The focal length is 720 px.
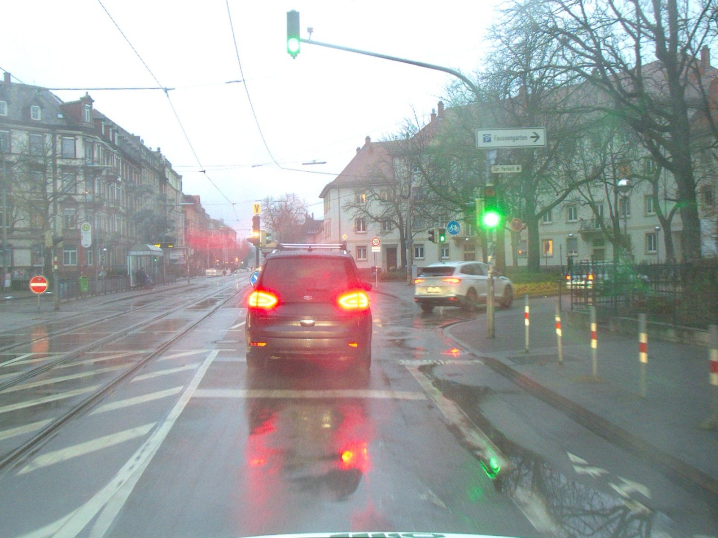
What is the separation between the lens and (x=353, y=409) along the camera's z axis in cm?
790

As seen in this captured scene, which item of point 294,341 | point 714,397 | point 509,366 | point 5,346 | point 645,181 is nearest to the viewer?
point 714,397

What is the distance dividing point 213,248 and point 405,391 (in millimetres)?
19605

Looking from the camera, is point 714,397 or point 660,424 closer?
point 660,424

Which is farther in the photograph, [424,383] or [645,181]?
[645,181]

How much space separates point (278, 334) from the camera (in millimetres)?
9597

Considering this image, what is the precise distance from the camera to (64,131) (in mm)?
76187

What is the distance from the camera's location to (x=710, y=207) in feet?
40.5

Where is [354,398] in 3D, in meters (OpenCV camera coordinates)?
(-0.05, 1.61, 9.48)

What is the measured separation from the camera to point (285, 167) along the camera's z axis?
91.0 ft

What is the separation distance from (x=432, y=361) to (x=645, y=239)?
54.0m

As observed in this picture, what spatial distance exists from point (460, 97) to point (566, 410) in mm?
8687

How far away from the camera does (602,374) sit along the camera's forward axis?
9431mm

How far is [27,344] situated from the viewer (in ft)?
84.4

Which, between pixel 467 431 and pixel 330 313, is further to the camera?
pixel 330 313

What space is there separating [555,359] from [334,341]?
3.58 metres

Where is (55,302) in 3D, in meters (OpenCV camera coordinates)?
(-11.12, 1.16, 26.42)

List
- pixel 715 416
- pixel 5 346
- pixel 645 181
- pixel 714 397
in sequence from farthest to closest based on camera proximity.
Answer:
1. pixel 645 181
2. pixel 5 346
3. pixel 714 397
4. pixel 715 416

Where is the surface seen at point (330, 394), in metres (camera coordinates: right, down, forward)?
(-0.36, 1.52, 9.21)

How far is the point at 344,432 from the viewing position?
31.4 feet

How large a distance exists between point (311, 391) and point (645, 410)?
391 centimetres

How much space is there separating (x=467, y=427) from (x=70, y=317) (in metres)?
22.4

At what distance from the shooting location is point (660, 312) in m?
14.6
